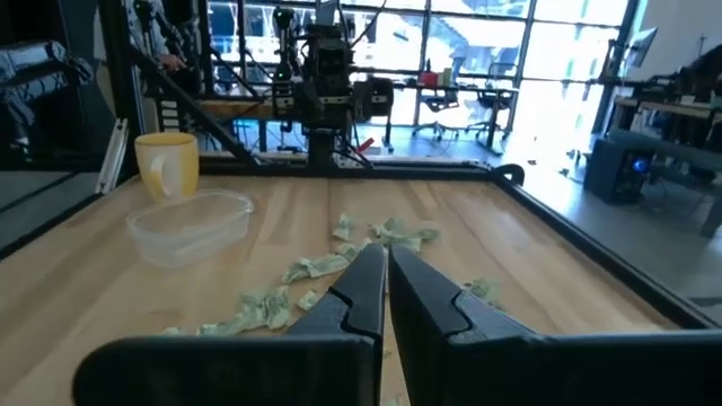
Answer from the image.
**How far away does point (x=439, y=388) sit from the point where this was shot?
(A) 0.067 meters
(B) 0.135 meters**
A

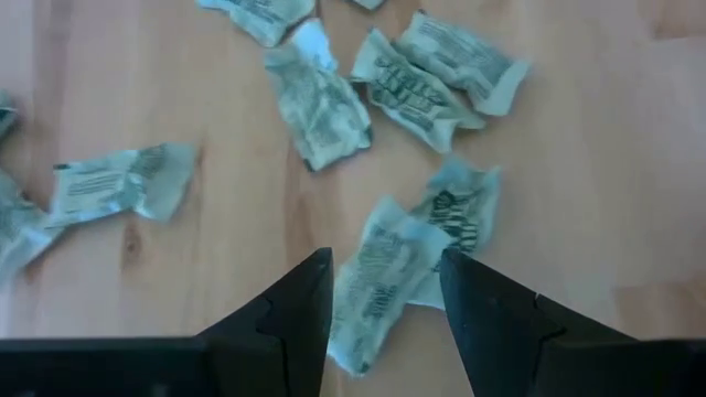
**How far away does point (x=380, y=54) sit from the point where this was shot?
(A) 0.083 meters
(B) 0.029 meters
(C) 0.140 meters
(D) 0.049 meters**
C

